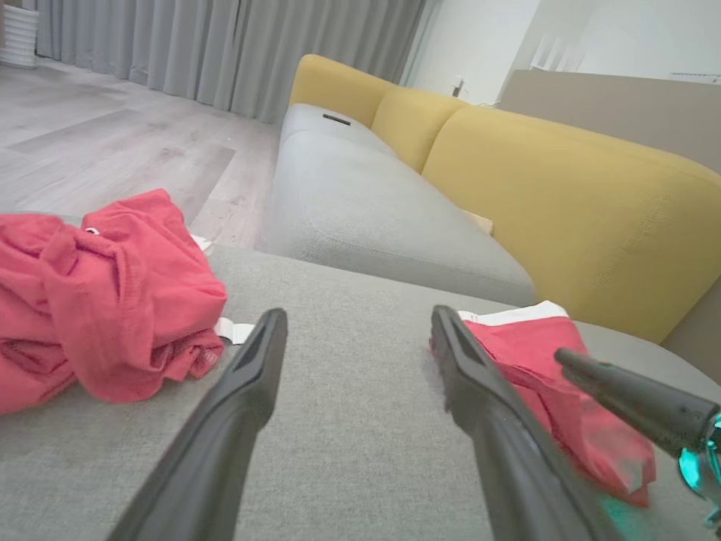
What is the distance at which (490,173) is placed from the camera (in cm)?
119.5

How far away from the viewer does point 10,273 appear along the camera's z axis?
0.17m

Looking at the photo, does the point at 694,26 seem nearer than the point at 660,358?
No

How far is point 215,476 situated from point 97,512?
6.17 inches

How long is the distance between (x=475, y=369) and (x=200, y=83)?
3.91 meters

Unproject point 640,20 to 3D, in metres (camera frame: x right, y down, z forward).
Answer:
(1.125, -1.007, 1.459)

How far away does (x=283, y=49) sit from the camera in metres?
3.29

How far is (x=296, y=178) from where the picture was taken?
0.94 metres

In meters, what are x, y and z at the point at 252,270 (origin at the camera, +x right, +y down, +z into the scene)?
(-0.114, 0.000, 0.388)

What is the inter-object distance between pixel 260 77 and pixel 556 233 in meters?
3.30

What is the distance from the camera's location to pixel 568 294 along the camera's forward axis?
2.622 ft

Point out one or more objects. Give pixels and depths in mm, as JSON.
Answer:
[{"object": "grey sofa seat", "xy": [365, 210], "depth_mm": 758}, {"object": "folded garment", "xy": [536, 360], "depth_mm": 303}, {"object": "crumpled garment", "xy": [64, 300], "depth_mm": 168}]

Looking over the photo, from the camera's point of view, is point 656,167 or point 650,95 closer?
point 656,167

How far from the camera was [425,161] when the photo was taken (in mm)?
1762

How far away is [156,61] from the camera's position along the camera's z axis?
3146 millimetres

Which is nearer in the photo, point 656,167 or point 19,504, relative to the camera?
point 19,504

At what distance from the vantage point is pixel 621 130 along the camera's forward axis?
1140 mm
